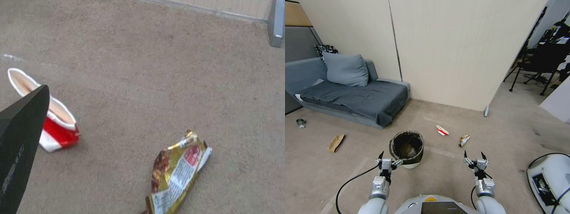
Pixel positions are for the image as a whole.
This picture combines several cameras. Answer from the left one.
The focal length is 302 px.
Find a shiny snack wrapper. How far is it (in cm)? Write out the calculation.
Pixel: (173, 177)
Endpoints: (152, 171), (188, 192)
Apparent size = sqrt((188 - 152)^2 + (192 - 171)^2) = 42 px
True size: about 6.9 cm
Distance from the camera = focal length * true size / apparent size = 302 * 6.9 / 42 = 49.6 cm
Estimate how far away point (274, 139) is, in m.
0.660
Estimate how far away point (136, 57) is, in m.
0.826
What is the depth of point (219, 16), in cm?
105.9
